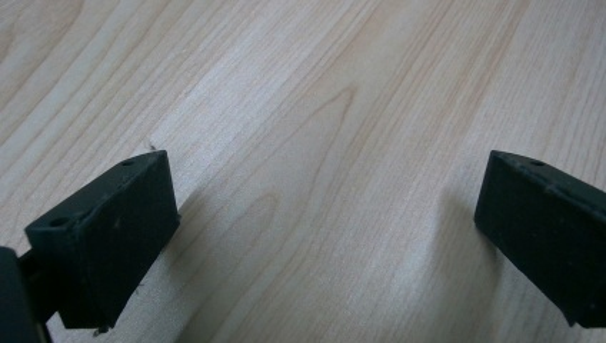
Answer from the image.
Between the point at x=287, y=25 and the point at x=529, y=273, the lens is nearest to the point at x=529, y=273.
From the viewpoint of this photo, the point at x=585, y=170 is 10.2 cm away.
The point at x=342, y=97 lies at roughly 11.2 cm from the camera.
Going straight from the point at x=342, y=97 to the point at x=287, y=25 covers 4.1 cm.
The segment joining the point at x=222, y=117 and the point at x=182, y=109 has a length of 1.5 cm.
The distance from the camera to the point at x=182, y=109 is 11.0 cm.
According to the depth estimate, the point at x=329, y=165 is 10.2 cm from the camera.
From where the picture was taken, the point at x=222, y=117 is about 10.9 cm away.
